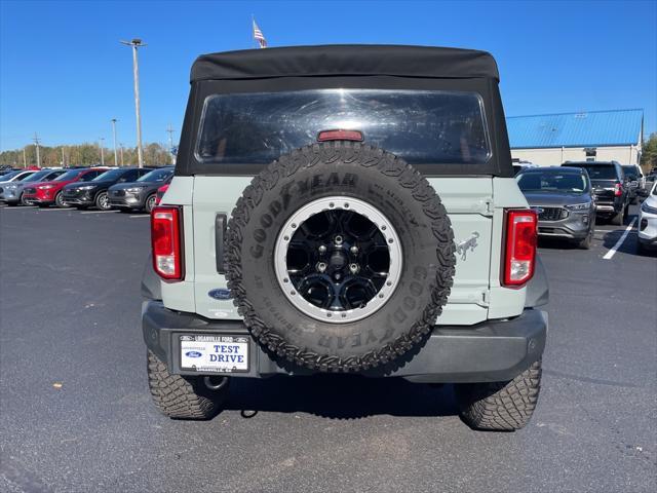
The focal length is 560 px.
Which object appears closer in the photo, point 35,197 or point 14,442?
point 14,442

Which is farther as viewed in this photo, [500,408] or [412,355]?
[500,408]

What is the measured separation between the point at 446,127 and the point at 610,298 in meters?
4.85

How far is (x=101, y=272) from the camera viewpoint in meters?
8.20

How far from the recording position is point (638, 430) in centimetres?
332

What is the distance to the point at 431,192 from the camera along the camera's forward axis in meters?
2.46

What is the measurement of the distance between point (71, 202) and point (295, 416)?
19.6 m

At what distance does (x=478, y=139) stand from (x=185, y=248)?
1608mm

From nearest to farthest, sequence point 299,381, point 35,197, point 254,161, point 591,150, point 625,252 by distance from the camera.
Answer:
point 254,161 < point 299,381 < point 625,252 < point 35,197 < point 591,150

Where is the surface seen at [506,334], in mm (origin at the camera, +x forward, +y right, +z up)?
(2680, 852, -420)

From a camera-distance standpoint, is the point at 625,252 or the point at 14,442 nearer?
the point at 14,442

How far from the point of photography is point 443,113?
2.94 metres

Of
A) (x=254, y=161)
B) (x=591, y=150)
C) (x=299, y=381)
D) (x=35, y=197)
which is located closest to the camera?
(x=254, y=161)

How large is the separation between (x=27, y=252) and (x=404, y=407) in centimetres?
911

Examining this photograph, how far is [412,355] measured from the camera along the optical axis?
2641 millimetres

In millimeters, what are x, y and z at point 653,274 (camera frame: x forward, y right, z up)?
(8250, 4786, -416)

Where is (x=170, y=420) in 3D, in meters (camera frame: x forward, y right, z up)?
(3.46, -0.97, -1.07)

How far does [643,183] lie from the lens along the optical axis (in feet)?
74.5

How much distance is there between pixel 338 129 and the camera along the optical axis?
291cm

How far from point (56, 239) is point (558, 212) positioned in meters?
10.2

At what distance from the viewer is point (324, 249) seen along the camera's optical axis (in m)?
2.56

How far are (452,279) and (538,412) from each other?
5.41 ft

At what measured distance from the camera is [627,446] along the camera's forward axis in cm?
314
